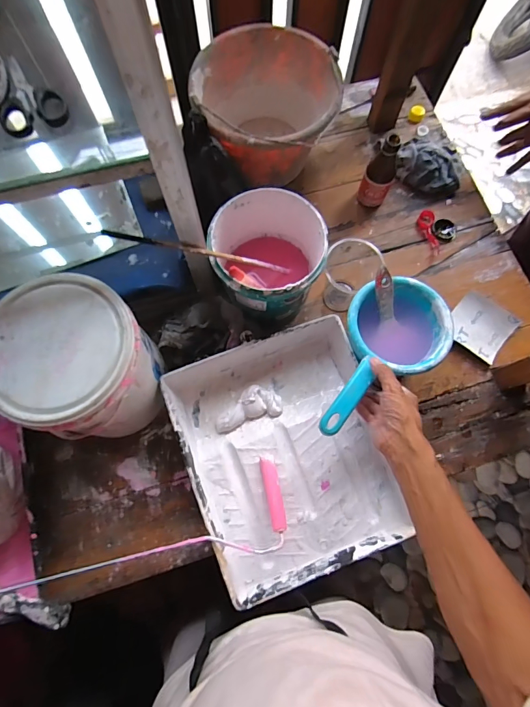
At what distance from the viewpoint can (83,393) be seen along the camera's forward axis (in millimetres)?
430

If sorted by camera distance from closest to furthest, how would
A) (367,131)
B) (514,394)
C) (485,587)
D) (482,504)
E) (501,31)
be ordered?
(485,587), (514,394), (367,131), (482,504), (501,31)

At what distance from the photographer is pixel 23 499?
1.773ft

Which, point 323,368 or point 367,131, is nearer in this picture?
point 323,368

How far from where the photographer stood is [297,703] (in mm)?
273

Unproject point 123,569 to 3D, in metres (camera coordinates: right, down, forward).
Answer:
(-0.209, 0.320, 0.565)

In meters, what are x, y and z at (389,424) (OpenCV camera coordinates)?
(0.148, 0.085, 0.453)

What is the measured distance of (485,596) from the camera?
1.139 ft

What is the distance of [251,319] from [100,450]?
0.318 m

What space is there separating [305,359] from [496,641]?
0.418 metres

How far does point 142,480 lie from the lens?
1.964 ft

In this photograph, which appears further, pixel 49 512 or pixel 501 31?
pixel 501 31

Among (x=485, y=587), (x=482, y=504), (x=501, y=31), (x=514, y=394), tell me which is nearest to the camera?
(x=485, y=587)

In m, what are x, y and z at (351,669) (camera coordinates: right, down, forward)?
(0.070, 0.256, 0.309)

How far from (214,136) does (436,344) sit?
0.460m

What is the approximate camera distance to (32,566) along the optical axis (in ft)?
1.695

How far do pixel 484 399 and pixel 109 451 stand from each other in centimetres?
61.9

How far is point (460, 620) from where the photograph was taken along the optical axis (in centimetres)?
35.3

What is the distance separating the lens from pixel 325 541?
1.857 feet

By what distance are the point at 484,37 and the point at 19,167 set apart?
241.2 centimetres

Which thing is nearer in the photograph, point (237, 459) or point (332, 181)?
point (237, 459)

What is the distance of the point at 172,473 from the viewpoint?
59.8 centimetres

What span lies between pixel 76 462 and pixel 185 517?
0.195 metres
